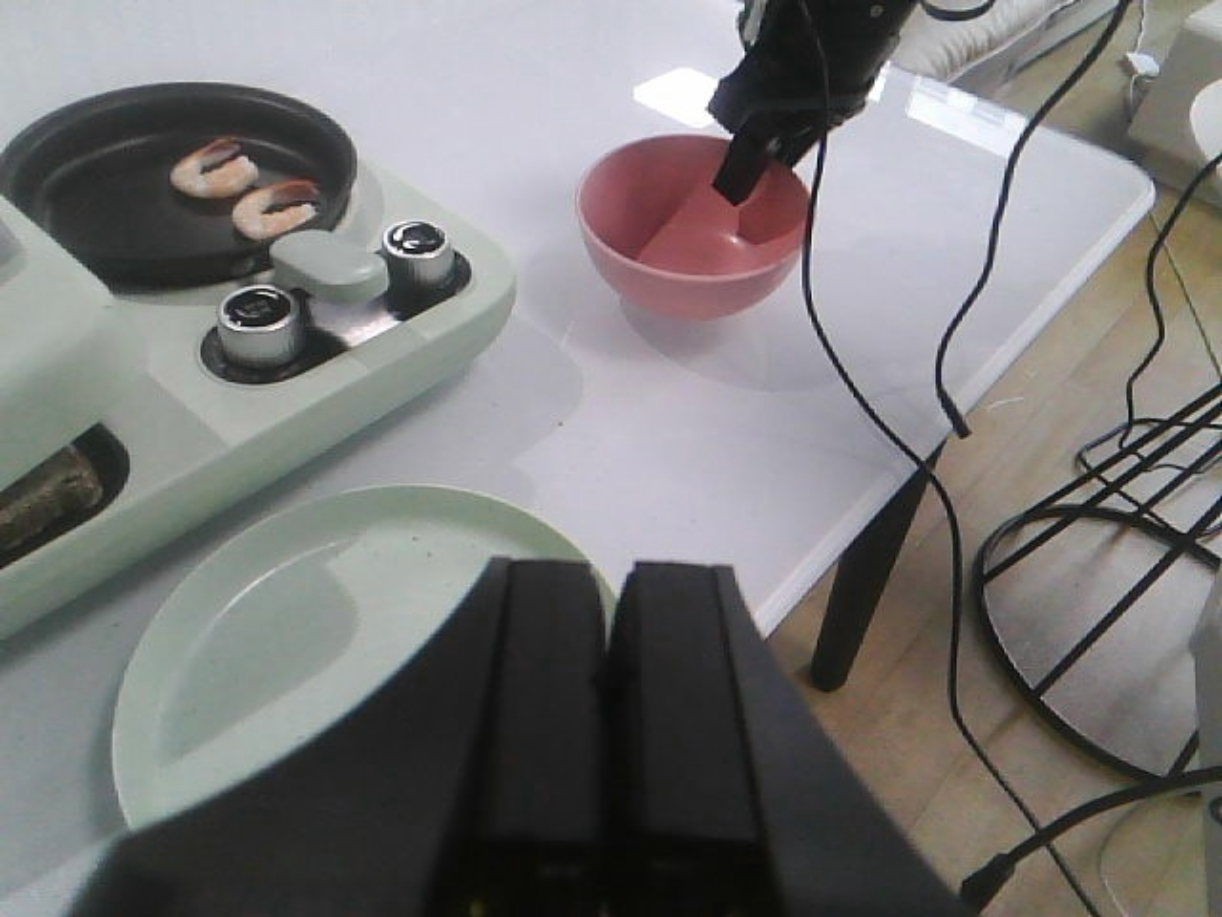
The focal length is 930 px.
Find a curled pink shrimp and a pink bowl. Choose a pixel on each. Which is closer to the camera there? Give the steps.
Curled pink shrimp: at (277, 209), depth ≈ 47.7 cm
Pink bowl: at (680, 253), depth ≈ 56.7 cm
Compare the depths: 47.7 < 56.7
Closer: curled pink shrimp
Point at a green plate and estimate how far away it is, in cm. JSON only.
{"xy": [281, 631], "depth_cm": 37.4}
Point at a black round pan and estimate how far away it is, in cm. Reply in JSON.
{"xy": [86, 170], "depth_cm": 48.8}
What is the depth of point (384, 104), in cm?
69.2
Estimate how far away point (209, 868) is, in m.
0.061
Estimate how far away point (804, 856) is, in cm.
6.7
